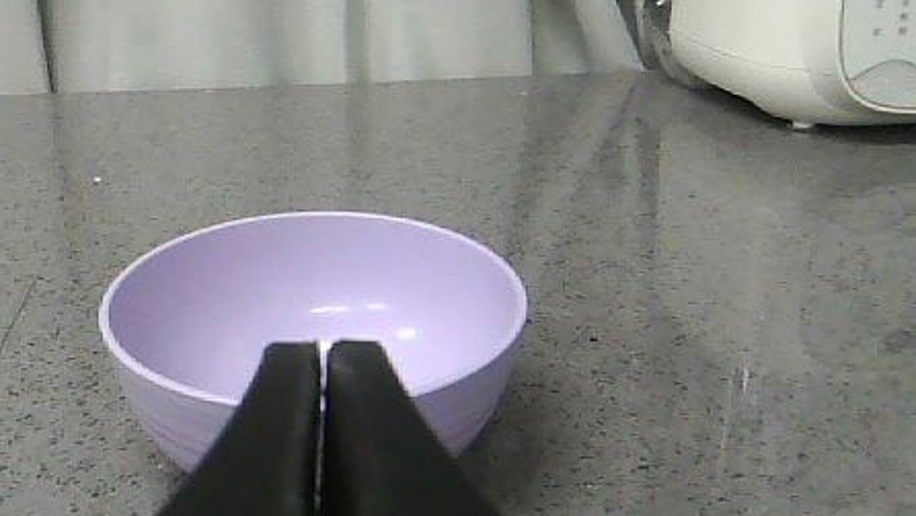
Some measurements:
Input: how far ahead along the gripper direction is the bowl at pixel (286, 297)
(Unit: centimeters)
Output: about 23.6 cm
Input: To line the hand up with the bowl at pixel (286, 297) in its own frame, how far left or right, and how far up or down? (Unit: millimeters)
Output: 12 mm left, 113 mm down
